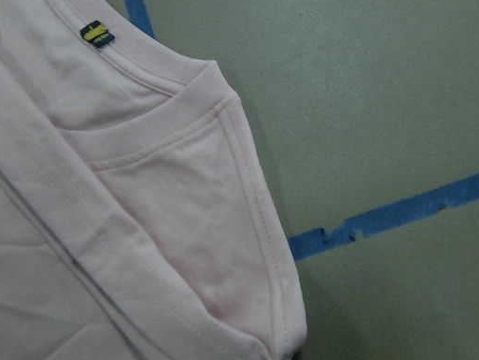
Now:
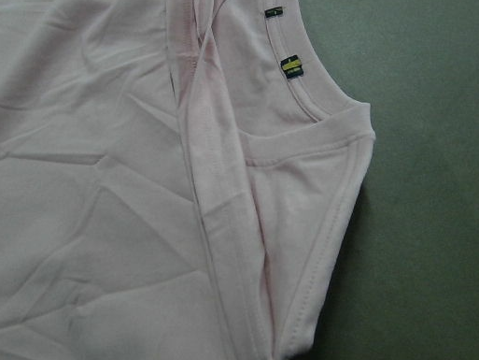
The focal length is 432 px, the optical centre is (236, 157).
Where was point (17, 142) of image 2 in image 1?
out of view
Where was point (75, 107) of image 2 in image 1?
out of view
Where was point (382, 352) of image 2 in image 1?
out of view
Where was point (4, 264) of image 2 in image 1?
out of view
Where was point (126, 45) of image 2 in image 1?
out of view
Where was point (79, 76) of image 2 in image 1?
out of view
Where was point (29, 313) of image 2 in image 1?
out of view
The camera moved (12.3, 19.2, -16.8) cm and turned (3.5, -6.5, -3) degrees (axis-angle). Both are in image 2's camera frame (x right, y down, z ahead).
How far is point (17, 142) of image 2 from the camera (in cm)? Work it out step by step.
Same point in image 1: out of view, so can't triangulate
Depth by eye: about 30.2 cm
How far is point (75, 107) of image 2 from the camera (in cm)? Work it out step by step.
Same point in image 1: out of view, so can't triangulate
Depth by eye: about 30.5 cm
